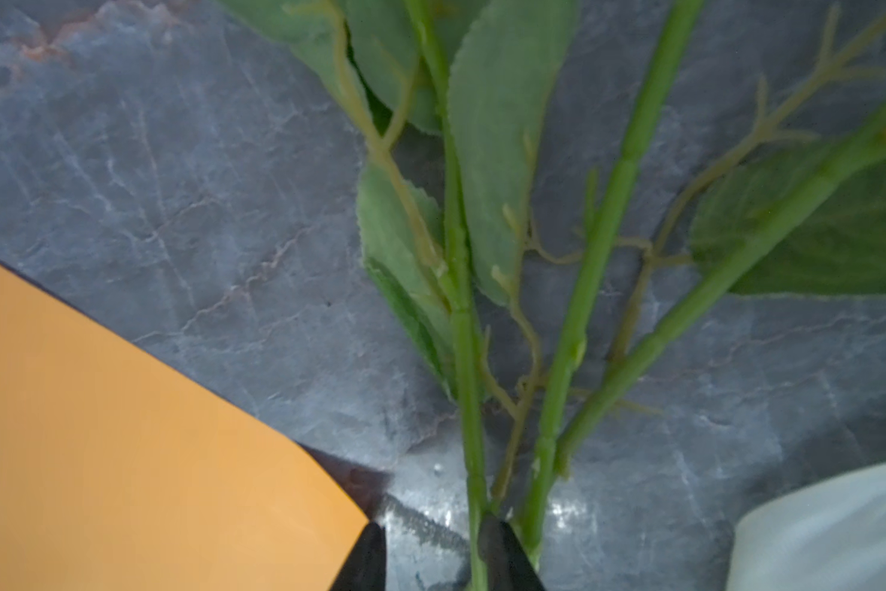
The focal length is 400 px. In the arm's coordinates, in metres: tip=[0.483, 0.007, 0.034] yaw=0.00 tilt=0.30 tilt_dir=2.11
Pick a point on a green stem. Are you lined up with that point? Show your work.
Green stem: pixel (590, 287)
Going straight down, the gripper lands at: (438, 494)
Error right in the picture ≈ 0.035 m
Error up in the picture ≈ 0.056 m
Picture right, in the arm's axes = (cos(yaw), sin(yaw)) = (cos(0.00), sin(0.00)) = (1.000, 0.000)
Picture up, in the arm's axes = (-sin(yaw), cos(yaw)) = (0.000, 1.000)
Move = error right * picture right + error up * picture up = 0.035 * (1.000, 0.000) + 0.056 * (0.000, 1.000) = (0.035, 0.056) m
New position = tip + move = (0.483, 0.007) + (0.035, 0.056) = (0.518, 0.063) m
Length of the move = sqrt(0.035^2 + 0.056^2) = 0.066 m
Lined up (within 0.02 m)? 0.066 >= 0.02, so no
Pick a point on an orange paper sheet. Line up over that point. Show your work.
Orange paper sheet: pixel (99, 534)
Going straight down, the gripper lands at: (438, 494)
Error right in the picture ≈ -0.113 m
Error up in the picture ≈ -0.025 m
Picture right, in the arm's axes = (cos(yaw), sin(yaw)) = (cos(0.00), sin(0.00)) = (1.000, 0.000)
Picture up, in the arm's axes = (-sin(yaw), cos(yaw)) = (0.000, 1.000)
Move = error right * picture right + error up * picture up = -0.113 * (1.000, 0.000) + (-0.025) * (0.000, 1.000) = (-0.113, -0.025) m
New position = tip + move = (0.483, 0.007) + (-0.113, -0.025) = (0.370, -0.018) m
Length of the move = sqrt((-0.113)^2 + (-0.025)^2) = 0.116 m
Already lined up (within 0.02 m)? 0.116 >= 0.02, so no
